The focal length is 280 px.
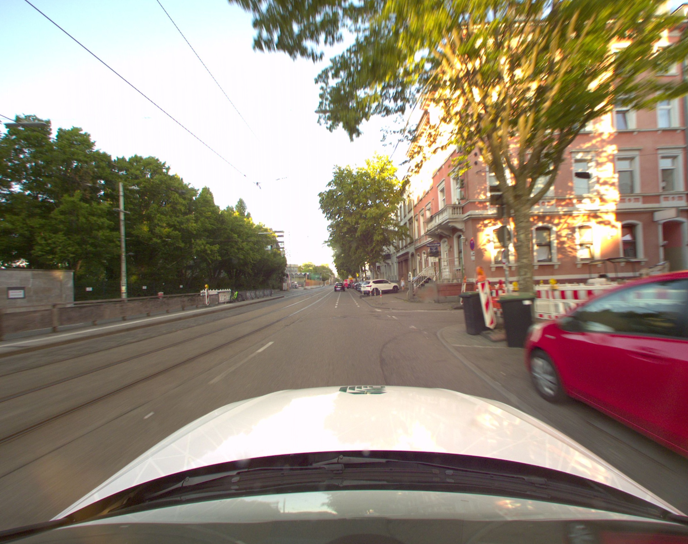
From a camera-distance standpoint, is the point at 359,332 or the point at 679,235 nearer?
the point at 359,332

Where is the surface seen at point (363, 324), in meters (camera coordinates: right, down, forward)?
(0.70, 1.81, 9.75)

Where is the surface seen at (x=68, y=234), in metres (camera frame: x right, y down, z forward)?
(-20.77, -2.75, 22.56)

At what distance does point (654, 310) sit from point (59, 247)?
29.2 meters

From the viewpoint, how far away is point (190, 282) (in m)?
37.3

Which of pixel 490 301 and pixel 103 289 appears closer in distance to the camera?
pixel 490 301

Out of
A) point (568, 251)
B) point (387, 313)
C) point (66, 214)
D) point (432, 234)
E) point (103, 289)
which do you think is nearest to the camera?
point (387, 313)

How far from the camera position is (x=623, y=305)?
88.4 inches

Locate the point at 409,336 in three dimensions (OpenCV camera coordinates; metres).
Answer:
(1.76, 1.70, 7.40)

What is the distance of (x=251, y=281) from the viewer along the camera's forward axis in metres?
51.9

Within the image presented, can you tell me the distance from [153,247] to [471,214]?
2732cm

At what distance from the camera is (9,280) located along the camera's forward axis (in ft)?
63.3

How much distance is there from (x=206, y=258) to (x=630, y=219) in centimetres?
3945

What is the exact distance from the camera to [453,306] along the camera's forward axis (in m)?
14.1

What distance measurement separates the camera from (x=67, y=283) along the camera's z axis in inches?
869

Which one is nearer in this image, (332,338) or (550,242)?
(332,338)

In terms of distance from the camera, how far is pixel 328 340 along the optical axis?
720 cm

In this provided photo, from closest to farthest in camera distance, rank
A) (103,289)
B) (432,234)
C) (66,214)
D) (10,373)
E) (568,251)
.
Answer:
(10,373), (568,251), (432,234), (66,214), (103,289)

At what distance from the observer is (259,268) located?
175 feet

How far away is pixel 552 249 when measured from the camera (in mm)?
15918

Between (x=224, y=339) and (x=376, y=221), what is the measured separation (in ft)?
67.9

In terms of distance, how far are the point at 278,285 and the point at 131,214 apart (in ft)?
143

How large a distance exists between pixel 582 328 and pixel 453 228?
56.8 ft
